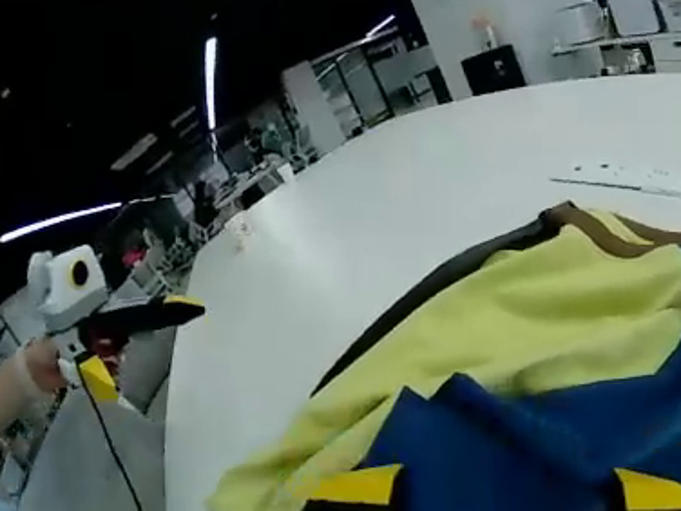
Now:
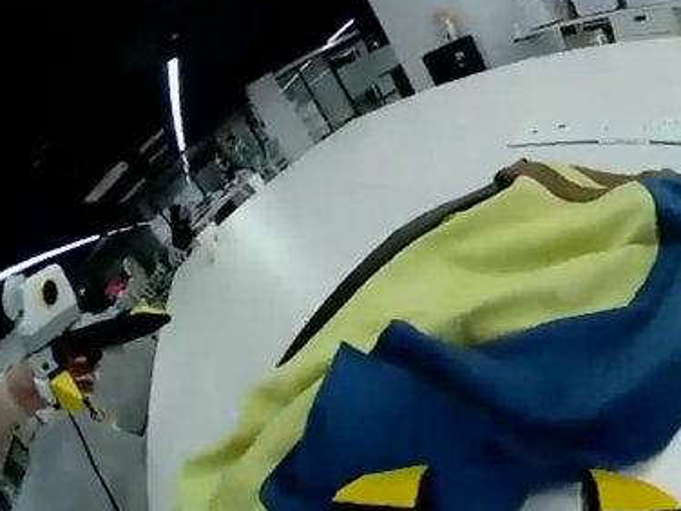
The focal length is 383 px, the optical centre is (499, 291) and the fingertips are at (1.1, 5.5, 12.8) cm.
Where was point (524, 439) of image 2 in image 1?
[565, 484]
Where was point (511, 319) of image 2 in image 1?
[557, 377]
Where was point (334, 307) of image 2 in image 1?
[377, 334]
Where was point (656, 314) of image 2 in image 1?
out of view
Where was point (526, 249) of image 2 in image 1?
[571, 301]
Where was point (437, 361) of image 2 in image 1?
[495, 414]
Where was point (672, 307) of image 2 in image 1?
out of view
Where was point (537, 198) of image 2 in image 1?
[582, 248]
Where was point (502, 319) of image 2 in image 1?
[550, 376]
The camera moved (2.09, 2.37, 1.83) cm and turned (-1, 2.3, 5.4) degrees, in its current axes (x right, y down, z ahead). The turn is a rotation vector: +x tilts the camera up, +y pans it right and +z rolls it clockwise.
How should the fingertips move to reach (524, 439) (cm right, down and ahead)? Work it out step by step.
In image 1: (565, 484)
Lens distortion: too large to triangulate
Depth ~ 12.2 cm
Right of the camera ~ 0.9 cm
Down from the camera ~ 5.0 cm
From the fingertips = (right, down, depth) - fingertips = (0.9, 5.0, 12.2) - (1.1, 5.5, 12.8) = (-0.2, -0.5, -0.6) cm
Is that point where the fingertips would close? yes
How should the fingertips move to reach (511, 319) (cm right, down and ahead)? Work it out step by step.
In image 1: (557, 377)
Lens distortion: small
Corrected for the turn = (557, 377) rotated by (1, -2.3, -5.4) degrees = (549, 364)
Shift in y = 364 - 319 = 45 px
Pixels from centre = 364 - 291 = 73 px
Depth = (focal length * move down - pixels from centre * move ahead) / shift = (383 * 2.37 - 73 * 1.83) / 45 = (907.71 - 133.59) / 45 = 774.12 / 45 = 17.2 cm
Right of the camera = (x - centre x) * depth / focal length = (511 - 499) * 17.2 / 383 = 0.5 cm
Down from the camera = (y - centre y) * depth / focal length = (319 - 291) * 17.2 / 383 = 1.3 cm
From the fingertips = (right, down, depth) - fingertips = (0.5, 1.3, 17.2) - (1.1, 5.5, 12.8) = (-0.6, -4.2, 4.4) cm
Is that point where the fingertips would close? no
